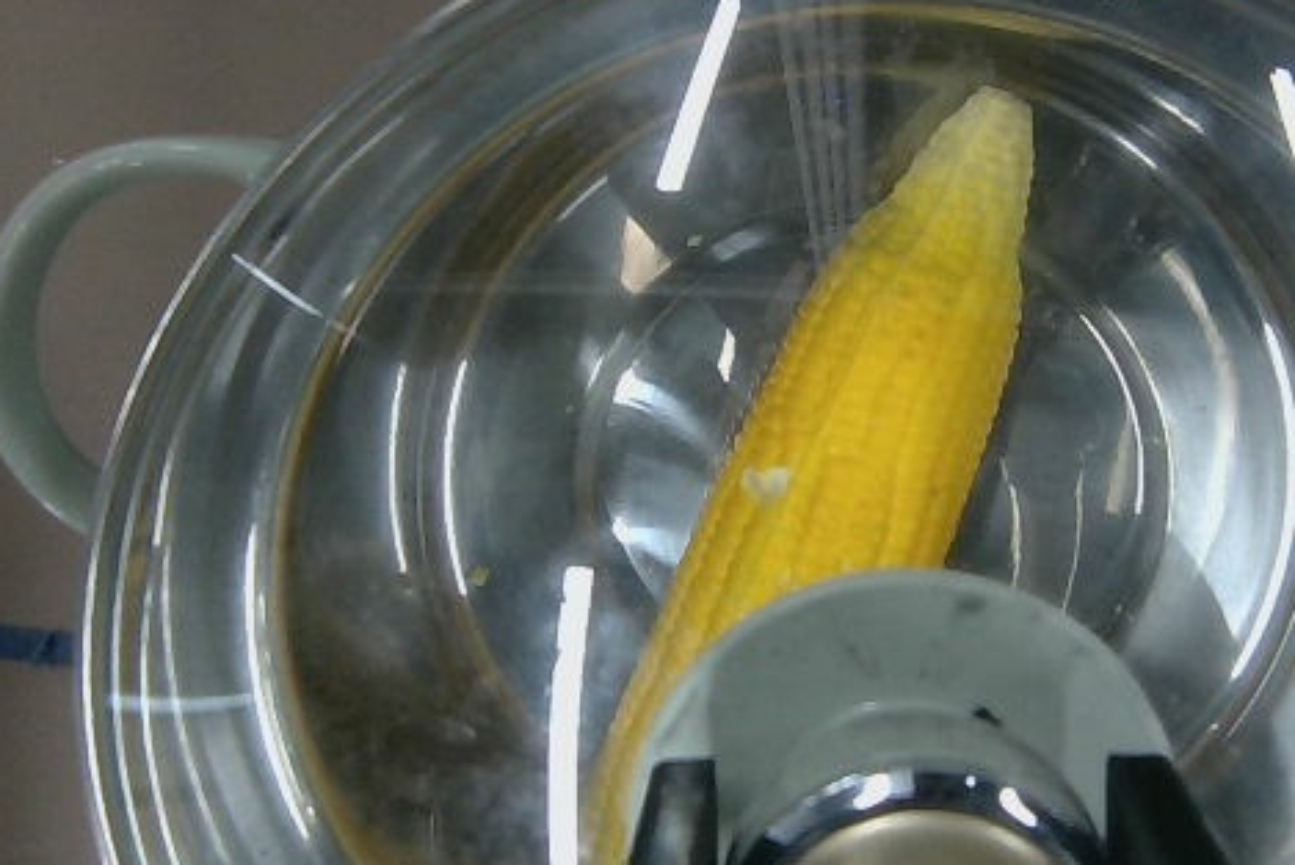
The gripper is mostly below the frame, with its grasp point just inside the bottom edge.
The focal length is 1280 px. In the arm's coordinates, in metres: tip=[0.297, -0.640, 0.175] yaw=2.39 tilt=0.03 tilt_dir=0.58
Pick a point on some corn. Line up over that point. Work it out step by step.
Corn: at (849, 473)
Spot straight below the gripper: (909, 827)
Error right in the image ≈ -0.006 m
Error up in the image ≈ 0.027 m
Image right, in the arm's axes = (cos(yaw), sin(yaw)) = (cos(2.39), sin(2.39)) = (-0.731, 0.683)
Image up, in the arm's axes = (-sin(yaw), cos(yaw)) = (-0.683, -0.731)
Move = error right × image right + error up × image up = -0.006 × (-0.731, 0.683) + 0.027 × (-0.683, -0.731) = (-0.014, -0.024) m
Goal = tip + move = (0.297, -0.640) + (-0.014, -0.024) = (0.283, -0.664) m
Distance to move = √((-0.014)² + (-0.024)²) = 0.028 m
Lined up before moving (within 0.02 m)? 0.028 ≥ 0.02, so no
